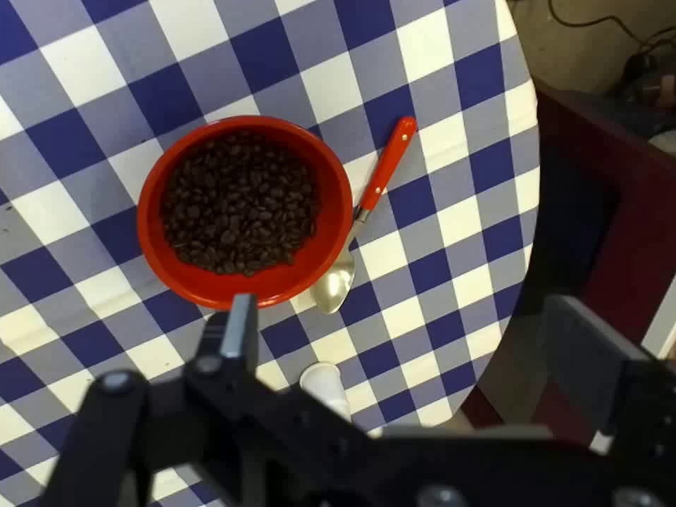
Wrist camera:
**distance camera the spoon near column 389, row 164
Report lengths in centimeters. Just the number.**
45.3

**Under 32 cm from the camera, the spot at column 343, row 397?**
no

**If I'm looking through this camera, how far away is the checked table near column 46, row 317, in centimeters? Just the number.**
43.9

**Farther one, the spot at column 51, row 162 or the white shaker near column 324, row 384?**
white shaker near column 324, row 384

**How far is the spot at column 88, row 201 from where the picture was taken, in centimeters? Just the number.**
40.0

**Looking at this photo, what's the depth of the spot at column 503, row 133, in centimeters? Just the number.**
48.2

**Looking at this photo, what's the depth of the spot at column 278, row 328, in centimeters? Just the number.**
52.0

**In this picture, how far from the camera is the spot at column 222, row 235, in centimeters? Just the number.**
41.8

